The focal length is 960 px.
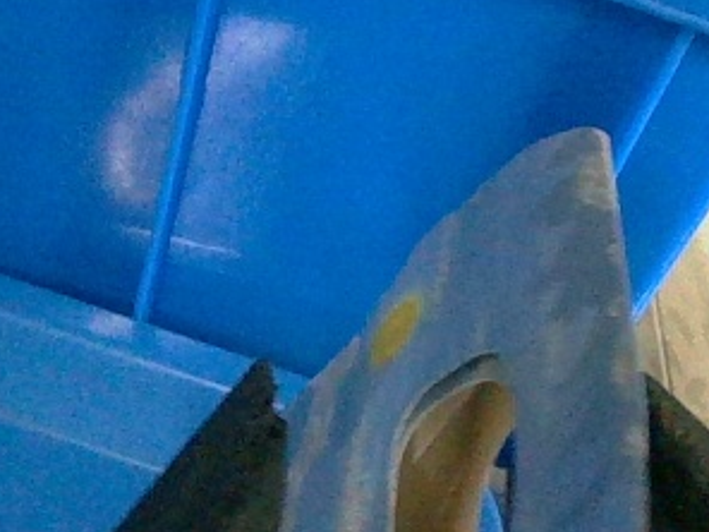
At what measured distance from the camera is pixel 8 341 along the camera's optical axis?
263mm

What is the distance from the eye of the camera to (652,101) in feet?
0.668

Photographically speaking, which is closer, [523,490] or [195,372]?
[523,490]

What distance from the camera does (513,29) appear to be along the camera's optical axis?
201 millimetres

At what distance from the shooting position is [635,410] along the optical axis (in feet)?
0.278

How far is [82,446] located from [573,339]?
8.24 inches

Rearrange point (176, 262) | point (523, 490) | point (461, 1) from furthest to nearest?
point (176, 262) > point (461, 1) > point (523, 490)

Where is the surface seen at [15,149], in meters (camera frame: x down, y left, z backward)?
(-0.030, 0.087, -0.244)

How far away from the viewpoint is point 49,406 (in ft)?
0.884

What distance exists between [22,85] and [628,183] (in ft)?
0.483

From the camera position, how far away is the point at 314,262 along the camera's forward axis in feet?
0.821

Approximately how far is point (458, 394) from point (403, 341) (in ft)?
0.081

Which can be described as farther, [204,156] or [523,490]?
[204,156]

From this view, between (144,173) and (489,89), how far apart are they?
9.0cm

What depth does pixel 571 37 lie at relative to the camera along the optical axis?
0.200 metres

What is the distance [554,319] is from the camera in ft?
0.311

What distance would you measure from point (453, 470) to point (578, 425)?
32 mm

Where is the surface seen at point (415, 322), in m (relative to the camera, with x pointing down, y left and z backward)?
(0.008, -0.009, -0.136)

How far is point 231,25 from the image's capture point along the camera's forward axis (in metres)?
0.210

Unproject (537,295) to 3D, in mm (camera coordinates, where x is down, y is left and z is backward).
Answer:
(3, -19, -101)

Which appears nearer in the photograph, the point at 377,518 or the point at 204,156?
the point at 377,518

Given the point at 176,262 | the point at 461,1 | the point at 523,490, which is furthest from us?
the point at 176,262
